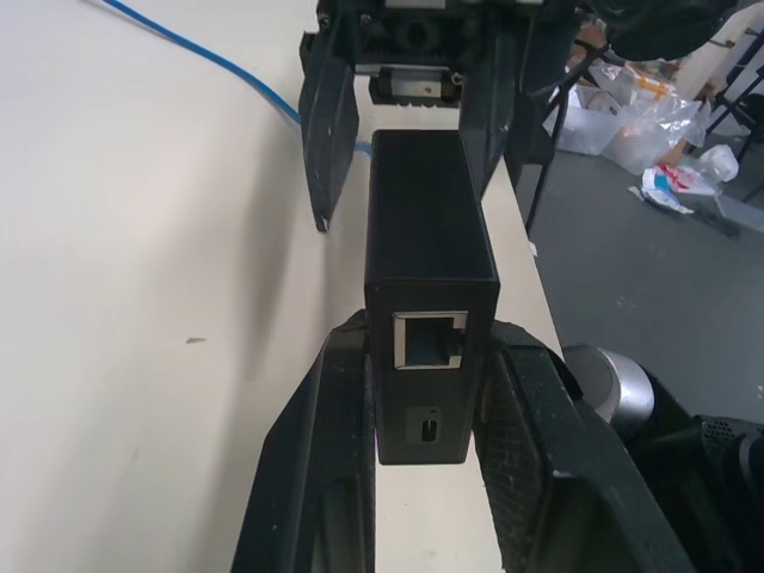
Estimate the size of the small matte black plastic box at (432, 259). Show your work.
Physical size ≈ 7.2 cm
Edges: (432, 130), (432, 463)
Apparent size = 463 - 130 = 333 px
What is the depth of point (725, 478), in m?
0.276
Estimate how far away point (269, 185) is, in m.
0.258
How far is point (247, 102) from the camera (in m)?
0.316
